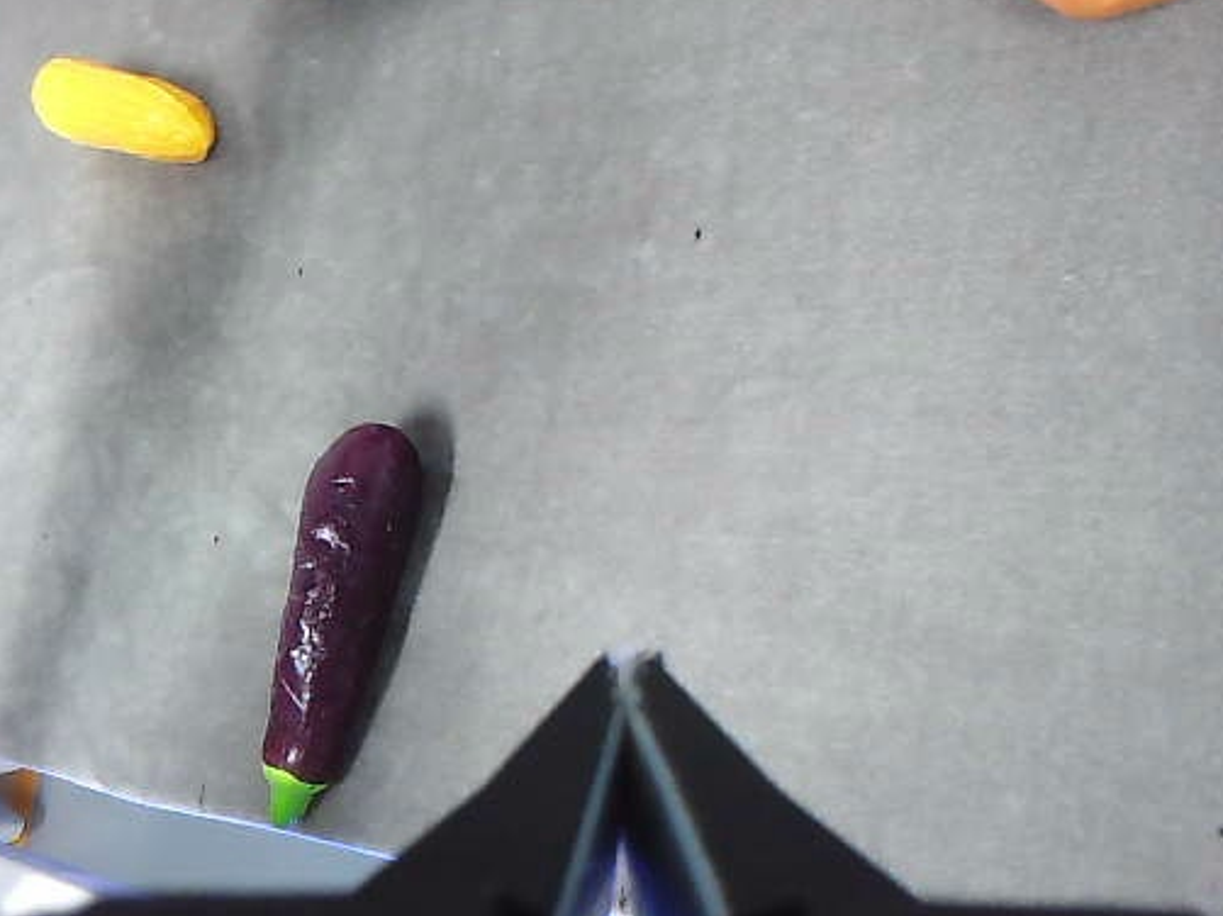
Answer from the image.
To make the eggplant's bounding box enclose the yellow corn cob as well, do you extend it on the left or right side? left
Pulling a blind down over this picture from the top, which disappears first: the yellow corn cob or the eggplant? the yellow corn cob
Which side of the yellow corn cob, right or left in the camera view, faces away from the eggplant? left
